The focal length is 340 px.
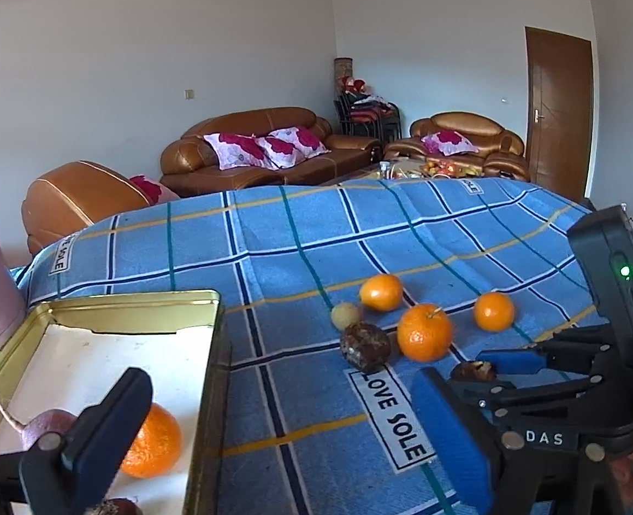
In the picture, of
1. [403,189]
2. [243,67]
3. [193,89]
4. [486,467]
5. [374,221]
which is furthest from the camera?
[243,67]

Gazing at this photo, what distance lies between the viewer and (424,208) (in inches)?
18.04

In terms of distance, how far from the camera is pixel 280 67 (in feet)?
10.951

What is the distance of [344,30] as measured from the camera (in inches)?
153.45

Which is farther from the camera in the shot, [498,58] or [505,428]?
[498,58]

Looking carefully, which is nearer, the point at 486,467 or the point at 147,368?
the point at 486,467

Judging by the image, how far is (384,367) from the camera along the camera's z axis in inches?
9.81

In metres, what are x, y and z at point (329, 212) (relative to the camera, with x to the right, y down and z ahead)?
(0.017, -0.057, 0.430)

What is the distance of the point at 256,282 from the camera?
35.4 centimetres

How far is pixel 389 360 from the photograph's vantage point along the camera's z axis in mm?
255

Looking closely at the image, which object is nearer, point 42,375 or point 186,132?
point 42,375

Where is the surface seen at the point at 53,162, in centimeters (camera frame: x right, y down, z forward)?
(-180.1, -71.1, 172.5)

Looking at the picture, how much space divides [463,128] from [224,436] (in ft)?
12.843

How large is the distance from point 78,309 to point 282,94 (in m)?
3.703

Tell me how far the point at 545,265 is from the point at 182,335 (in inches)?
17.35

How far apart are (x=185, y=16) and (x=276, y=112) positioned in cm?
134.4

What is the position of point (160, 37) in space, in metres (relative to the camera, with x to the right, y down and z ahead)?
(-1.224, -1.868, 2.112)

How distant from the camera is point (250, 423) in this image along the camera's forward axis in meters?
0.202

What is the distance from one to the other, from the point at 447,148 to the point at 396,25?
197.6cm

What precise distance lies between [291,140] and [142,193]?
6.393ft

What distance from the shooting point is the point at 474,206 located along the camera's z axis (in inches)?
18.75

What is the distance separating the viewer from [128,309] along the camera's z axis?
10.17 inches

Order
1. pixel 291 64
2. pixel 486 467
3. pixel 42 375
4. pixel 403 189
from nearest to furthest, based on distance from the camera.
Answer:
pixel 486 467, pixel 42 375, pixel 403 189, pixel 291 64
